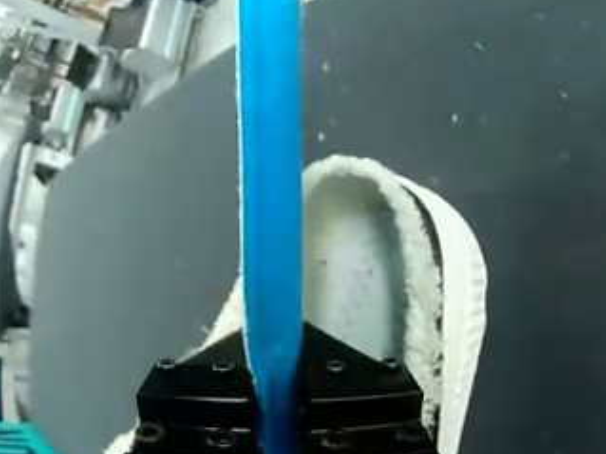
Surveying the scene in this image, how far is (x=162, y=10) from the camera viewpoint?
1654 mm

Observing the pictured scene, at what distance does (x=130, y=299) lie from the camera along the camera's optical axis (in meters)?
0.30

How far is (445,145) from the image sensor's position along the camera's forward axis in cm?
16.1

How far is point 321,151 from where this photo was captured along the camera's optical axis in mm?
204

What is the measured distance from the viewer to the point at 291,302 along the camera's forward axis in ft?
0.26

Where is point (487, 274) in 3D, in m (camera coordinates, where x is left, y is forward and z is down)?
(-0.070, 0.141, 0.019)

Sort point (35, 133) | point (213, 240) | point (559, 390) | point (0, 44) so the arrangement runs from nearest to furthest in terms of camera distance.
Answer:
point (559, 390), point (213, 240), point (35, 133), point (0, 44)

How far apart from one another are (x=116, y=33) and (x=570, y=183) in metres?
1.92

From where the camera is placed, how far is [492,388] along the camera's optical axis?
0.427 feet

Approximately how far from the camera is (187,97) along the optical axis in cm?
31.1

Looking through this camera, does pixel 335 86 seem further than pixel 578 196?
Yes

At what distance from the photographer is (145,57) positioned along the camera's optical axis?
1.64m

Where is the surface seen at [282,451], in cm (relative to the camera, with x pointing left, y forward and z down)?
(0.4, 8.8, 5.6)

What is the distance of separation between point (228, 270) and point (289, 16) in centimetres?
18.2

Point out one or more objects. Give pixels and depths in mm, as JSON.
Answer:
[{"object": "blue-bottomed foam insole", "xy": [270, 192], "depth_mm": 75}]

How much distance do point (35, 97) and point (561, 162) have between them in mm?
3954

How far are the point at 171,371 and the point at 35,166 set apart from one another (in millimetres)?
1282

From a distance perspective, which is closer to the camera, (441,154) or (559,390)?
(559,390)
